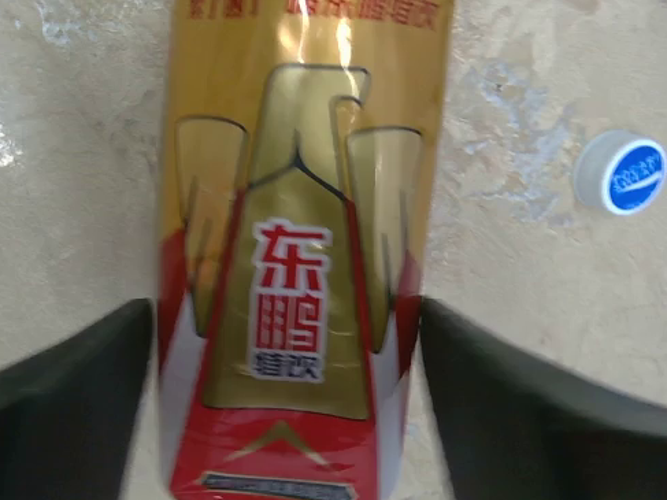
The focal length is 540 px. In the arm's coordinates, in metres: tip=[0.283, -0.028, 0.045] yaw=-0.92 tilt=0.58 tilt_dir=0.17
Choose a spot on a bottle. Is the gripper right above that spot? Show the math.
Bottle: pixel (312, 15)
Spot straight below the gripper: (283, 311)
Offset right in the picture ≈ -0.001 m
Offset up in the picture ≈ 0.074 m
Picture right, in the arm's axes = (cos(yaw), sin(yaw)) = (cos(-0.92), sin(-0.92)) = (0.606, -0.796)
Picture up, in the arm's axes = (-sin(yaw), cos(yaw)) = (0.796, 0.606)
Move = offset right · picture right + offset up · picture up = -0.001 · (0.606, -0.796) + 0.074 · (0.796, 0.606) = (0.058, 0.046) m
Target = tip + move = (0.283, -0.028) + (0.058, 0.046) = (0.341, 0.018) m
Length of the move = √(0.058² + 0.046²) = 0.074 m
Lined up (within 0.02 m)? 0.074 ≥ 0.02, so no
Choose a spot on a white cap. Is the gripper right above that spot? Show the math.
White cap: pixel (621, 173)
Spot straight below the gripper: (283, 311)
Offset right in the picture ≈ 0.134 m
Offset up in the picture ≈ 0.025 m
Picture right, in the arm's axes = (cos(yaw), sin(yaw)) = (cos(-0.92), sin(-0.92)) = (0.606, -0.796)
Picture up, in the arm's axes = (-sin(yaw), cos(yaw)) = (0.796, 0.606)
Move = offset right · picture right + offset up · picture up = 0.134 · (0.606, -0.796) + 0.025 · (0.796, 0.606) = (0.101, -0.092) m
Target = tip + move = (0.283, -0.028) + (0.101, -0.092) = (0.384, -0.120) m
Length of the move = √(0.101² + (-0.092)²) = 0.137 m
Lined up (within 0.02 m)? 0.137 ≥ 0.02, so no
